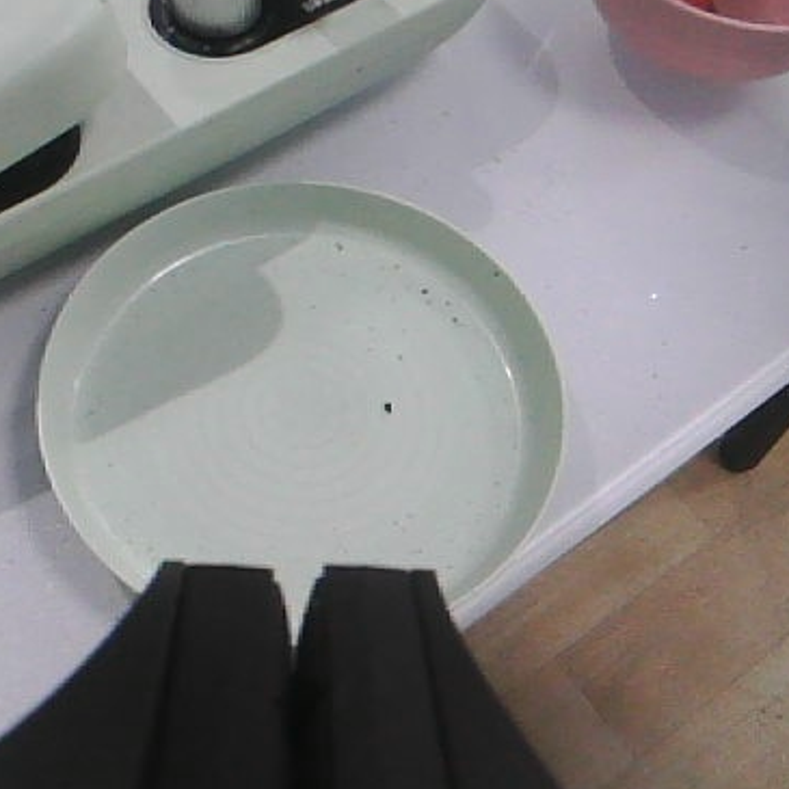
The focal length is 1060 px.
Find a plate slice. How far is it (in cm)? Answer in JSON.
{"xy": [295, 379], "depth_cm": 39.1}
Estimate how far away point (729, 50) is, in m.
0.428
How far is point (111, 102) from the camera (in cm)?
37.8
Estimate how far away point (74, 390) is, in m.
0.379
